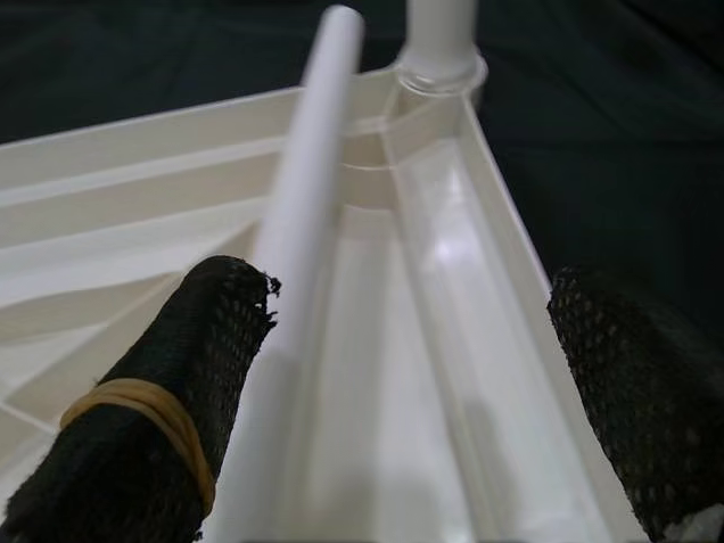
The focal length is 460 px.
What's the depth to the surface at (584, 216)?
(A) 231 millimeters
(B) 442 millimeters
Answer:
(A) 231 millimeters
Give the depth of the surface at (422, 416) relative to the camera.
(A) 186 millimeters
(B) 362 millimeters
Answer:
(A) 186 millimeters
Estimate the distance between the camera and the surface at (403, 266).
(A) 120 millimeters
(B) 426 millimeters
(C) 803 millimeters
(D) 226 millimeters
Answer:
(D) 226 millimeters
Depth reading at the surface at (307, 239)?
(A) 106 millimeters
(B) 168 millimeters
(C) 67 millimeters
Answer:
(B) 168 millimeters
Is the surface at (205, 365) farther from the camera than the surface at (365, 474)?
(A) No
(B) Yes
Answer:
(A) No
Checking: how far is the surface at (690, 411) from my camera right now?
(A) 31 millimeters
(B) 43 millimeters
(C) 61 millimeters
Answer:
(C) 61 millimeters
